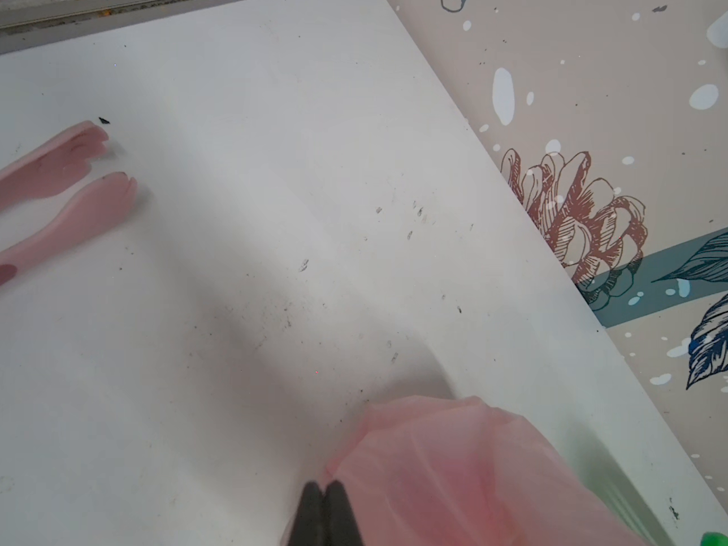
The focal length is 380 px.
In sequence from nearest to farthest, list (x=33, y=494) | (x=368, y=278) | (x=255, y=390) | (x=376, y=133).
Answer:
(x=33, y=494) < (x=255, y=390) < (x=368, y=278) < (x=376, y=133)

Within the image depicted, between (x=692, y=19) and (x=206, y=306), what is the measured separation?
538 mm

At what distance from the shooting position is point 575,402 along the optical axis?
1.579ft

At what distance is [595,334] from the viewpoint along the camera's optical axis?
59.2cm

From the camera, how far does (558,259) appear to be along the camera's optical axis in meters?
0.596

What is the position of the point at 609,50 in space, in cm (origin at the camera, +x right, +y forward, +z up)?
(27.0, 46.7, 23.2)

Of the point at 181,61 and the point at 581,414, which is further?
the point at 581,414

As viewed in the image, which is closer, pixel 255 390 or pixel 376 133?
pixel 255 390

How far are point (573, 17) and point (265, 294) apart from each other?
1.516 feet

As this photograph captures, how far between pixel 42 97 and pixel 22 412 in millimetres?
153

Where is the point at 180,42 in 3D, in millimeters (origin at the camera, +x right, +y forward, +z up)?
(-132, 262, 154)

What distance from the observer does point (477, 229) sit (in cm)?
46.2

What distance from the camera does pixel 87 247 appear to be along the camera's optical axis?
0.586 feet

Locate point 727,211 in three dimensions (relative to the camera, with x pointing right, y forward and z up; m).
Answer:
(0.426, 0.508, 0.068)

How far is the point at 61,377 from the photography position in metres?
0.155

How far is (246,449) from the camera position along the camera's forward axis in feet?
0.659

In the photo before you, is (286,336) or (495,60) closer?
(286,336)

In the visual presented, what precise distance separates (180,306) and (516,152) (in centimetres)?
50.2

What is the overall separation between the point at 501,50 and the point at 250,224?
41.7 cm

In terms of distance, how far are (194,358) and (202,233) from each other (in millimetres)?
73

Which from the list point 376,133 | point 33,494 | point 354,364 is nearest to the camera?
point 33,494

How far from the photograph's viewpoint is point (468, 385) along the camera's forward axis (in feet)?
1.160

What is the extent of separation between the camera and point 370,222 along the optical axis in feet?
1.103
